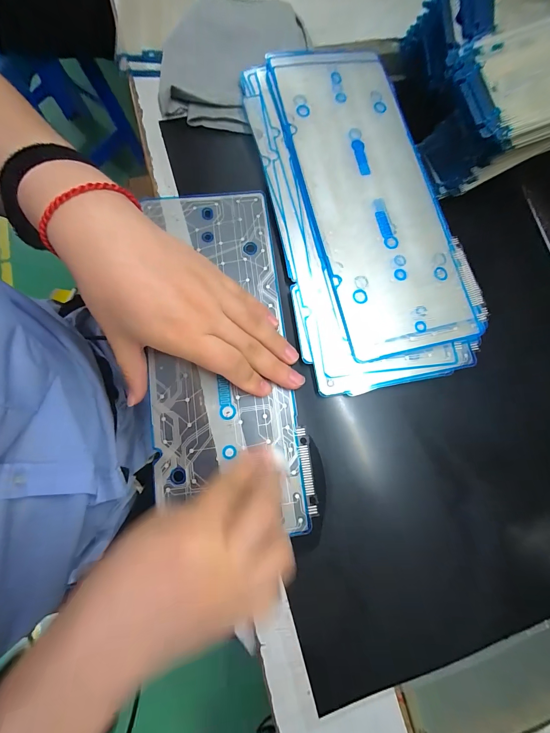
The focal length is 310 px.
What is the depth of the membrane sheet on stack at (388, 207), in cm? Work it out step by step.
Edges: (321, 52), (421, 348)
Real size ≈ 26.9 cm
Apparent size = √((421 - 321)² + (348 - 52)²) = 312 px
Distance = focal length × real size / apparent size = 310 × 26.9 / 312 = 26.7 cm
